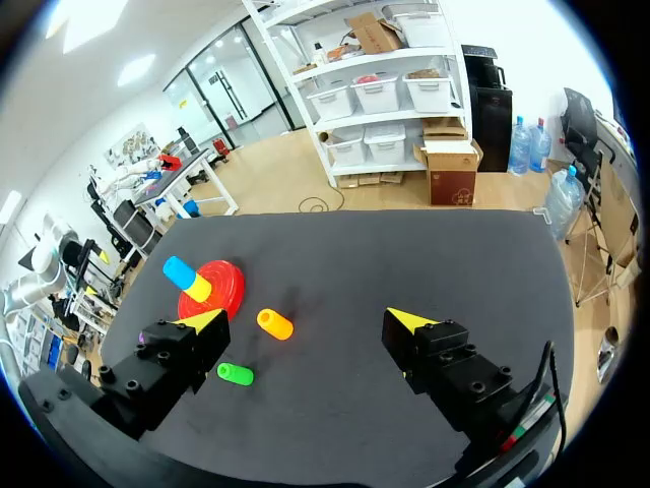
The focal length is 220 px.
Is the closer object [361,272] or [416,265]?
[416,265]

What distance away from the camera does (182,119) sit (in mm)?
3257

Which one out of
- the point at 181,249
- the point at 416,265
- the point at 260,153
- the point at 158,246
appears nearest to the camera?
the point at 416,265

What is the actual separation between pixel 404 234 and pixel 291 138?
282.1 centimetres

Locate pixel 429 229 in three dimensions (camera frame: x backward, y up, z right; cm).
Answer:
(-31.8, 1.4, 19.0)

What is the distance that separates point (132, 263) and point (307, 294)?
3.064m

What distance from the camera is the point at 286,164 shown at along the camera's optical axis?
223.3 cm

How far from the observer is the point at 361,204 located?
1410 millimetres

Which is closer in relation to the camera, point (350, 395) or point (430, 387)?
point (430, 387)

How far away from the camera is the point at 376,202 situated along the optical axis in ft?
4.500

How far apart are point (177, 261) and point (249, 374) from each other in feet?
0.740

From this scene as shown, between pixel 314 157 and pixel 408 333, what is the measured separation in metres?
2.227

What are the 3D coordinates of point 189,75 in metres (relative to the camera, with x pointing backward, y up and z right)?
(-2.486, 2.848, -2.179)

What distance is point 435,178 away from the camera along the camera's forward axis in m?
1.071

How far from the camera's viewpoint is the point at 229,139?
11.229 feet

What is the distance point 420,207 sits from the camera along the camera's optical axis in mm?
1200

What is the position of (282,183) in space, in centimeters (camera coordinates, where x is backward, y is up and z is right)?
(-197.8, 51.2, -28.9)

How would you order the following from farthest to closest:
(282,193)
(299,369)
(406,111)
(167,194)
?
(282,193) > (167,194) > (406,111) > (299,369)

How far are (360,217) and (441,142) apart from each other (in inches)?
40.65

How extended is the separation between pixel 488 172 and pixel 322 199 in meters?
1.339

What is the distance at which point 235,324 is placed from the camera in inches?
13.35

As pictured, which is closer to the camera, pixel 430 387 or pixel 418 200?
pixel 430 387

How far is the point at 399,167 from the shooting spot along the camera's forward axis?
4.374ft
